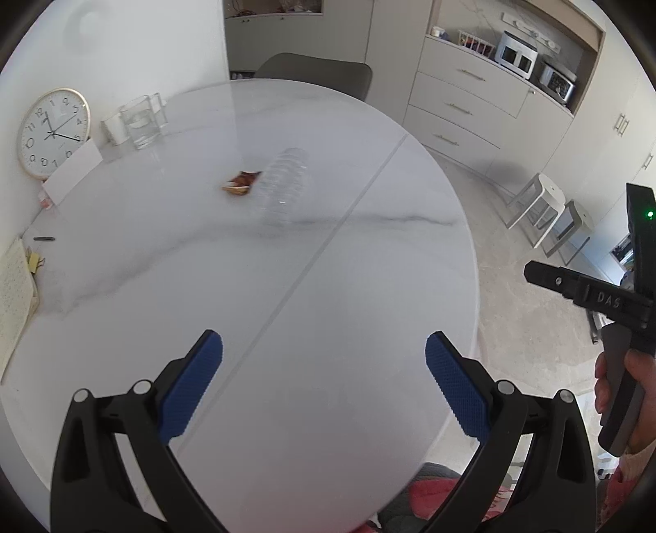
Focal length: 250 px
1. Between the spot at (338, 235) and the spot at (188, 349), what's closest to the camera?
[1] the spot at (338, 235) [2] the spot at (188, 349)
2
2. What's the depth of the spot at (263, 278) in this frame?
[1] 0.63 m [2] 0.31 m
2
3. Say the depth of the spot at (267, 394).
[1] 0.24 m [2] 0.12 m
1
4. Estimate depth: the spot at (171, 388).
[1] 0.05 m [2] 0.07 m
2
